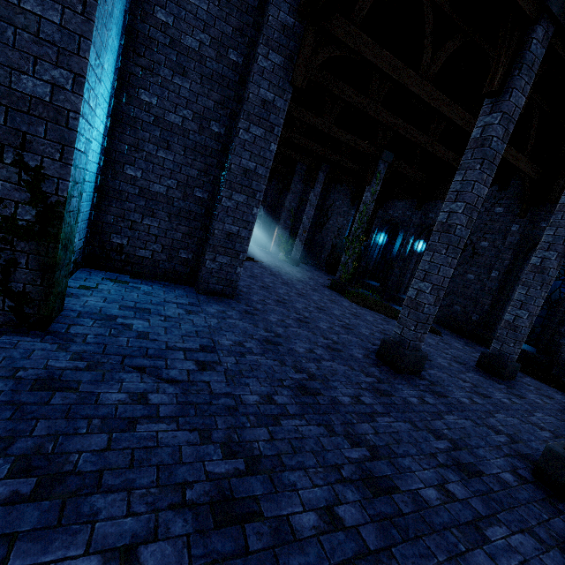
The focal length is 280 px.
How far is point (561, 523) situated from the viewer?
3.02 m

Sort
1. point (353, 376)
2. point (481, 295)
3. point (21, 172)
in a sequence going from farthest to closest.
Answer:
point (481, 295) > point (353, 376) > point (21, 172)

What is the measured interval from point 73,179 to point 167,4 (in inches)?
192

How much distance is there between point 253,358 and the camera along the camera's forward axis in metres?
4.57

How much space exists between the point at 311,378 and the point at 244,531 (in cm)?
262

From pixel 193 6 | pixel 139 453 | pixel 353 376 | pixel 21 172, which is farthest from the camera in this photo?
pixel 193 6

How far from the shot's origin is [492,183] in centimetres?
1246

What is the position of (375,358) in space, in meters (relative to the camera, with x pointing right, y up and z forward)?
(2.07, -1.70, 6.29)

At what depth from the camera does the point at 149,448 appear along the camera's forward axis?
242 centimetres

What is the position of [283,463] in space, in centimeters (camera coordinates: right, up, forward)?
(1, -173, 269)

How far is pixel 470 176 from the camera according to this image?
529 centimetres

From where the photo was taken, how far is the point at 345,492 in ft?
8.48

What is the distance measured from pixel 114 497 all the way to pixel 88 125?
4.02 meters

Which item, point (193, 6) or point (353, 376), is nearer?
point (353, 376)

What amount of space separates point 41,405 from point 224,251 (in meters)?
4.91

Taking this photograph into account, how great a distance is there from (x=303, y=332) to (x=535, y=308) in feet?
20.5

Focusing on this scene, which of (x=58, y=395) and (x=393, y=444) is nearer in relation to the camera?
(x=58, y=395)

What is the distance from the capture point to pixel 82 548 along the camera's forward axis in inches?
64.9

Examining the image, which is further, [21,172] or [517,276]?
[517,276]

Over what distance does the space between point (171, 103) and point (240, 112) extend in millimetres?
1486

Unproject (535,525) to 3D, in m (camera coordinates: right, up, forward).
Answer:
(2.58, -2.48, 2.88)

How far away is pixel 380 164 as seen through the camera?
13492 millimetres

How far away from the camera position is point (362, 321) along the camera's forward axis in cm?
941
